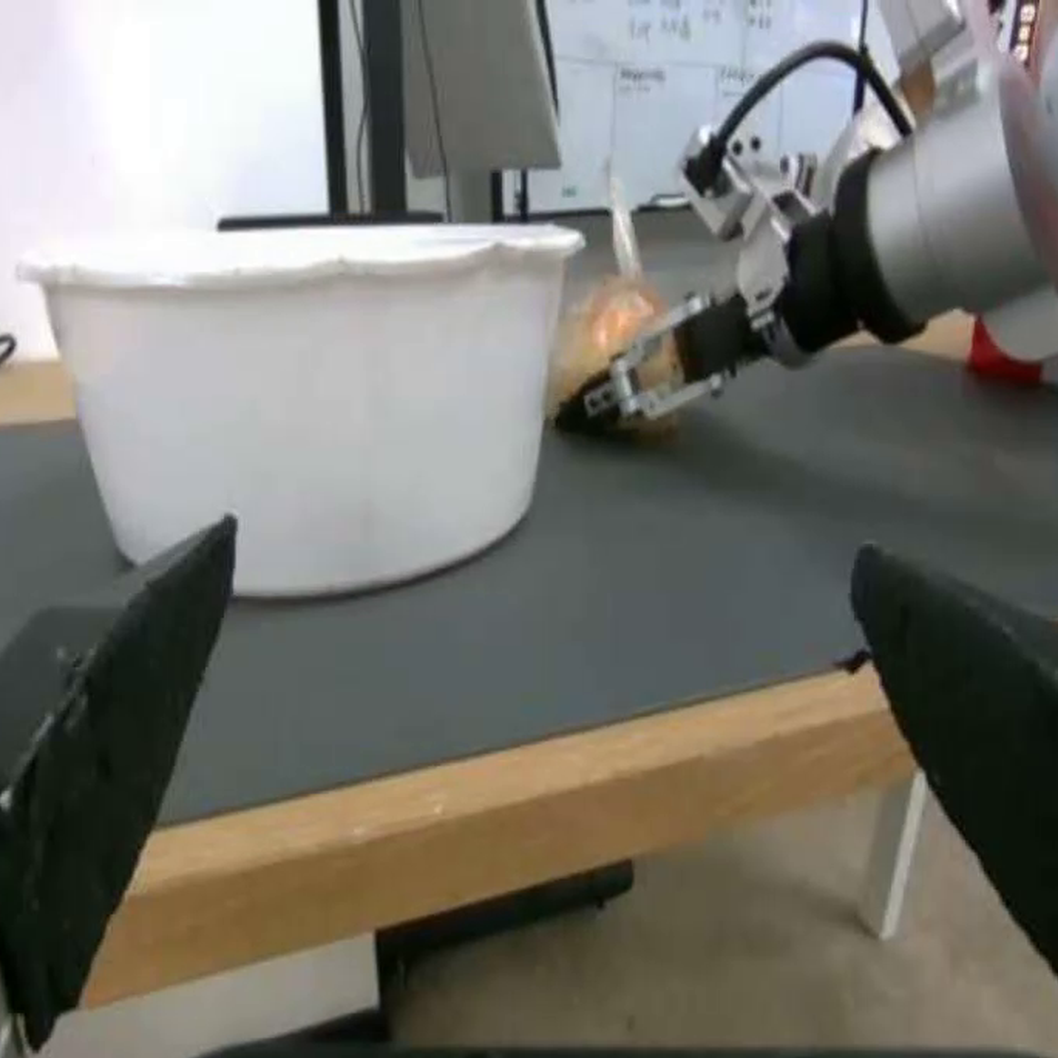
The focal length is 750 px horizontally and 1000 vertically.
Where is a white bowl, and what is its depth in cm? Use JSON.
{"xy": [331, 388], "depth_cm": 25.0}
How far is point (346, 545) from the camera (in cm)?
27.8
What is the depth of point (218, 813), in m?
0.200
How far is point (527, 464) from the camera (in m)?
0.331
